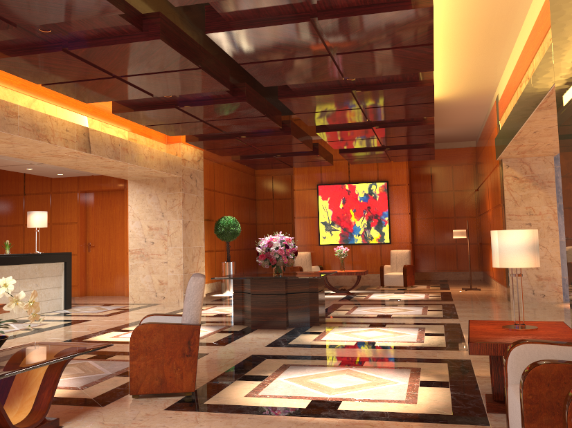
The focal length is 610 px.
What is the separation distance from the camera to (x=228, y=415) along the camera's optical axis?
14.5 ft

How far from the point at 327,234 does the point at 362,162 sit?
2472 mm

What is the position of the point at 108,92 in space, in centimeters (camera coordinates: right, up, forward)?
(-238, 162, 809)

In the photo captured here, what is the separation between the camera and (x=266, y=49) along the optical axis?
255 inches

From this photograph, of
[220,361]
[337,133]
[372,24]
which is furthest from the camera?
[337,133]

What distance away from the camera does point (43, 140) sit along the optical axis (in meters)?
8.62

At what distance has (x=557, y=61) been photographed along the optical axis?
19.6ft

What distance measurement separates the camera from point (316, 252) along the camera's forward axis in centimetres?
1743

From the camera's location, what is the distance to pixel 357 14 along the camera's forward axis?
558cm

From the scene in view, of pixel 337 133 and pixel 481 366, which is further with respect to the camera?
pixel 337 133

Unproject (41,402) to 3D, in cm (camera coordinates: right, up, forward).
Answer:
(-164, -126, 413)

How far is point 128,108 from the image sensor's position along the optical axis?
9289 mm

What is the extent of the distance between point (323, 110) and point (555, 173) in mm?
5115

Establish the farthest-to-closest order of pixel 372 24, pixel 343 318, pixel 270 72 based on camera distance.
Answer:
pixel 343 318 → pixel 270 72 → pixel 372 24

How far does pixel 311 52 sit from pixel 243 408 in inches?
152

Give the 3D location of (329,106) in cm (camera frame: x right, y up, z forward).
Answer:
(66, 164, 929)

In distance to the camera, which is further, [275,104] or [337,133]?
[275,104]

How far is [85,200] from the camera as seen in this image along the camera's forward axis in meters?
15.8

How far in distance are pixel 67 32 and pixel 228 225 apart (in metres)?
9.52

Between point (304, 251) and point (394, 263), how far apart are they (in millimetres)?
2613

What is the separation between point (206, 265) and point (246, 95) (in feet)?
24.7

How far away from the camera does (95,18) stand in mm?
5677

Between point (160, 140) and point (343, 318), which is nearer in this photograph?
point (343, 318)
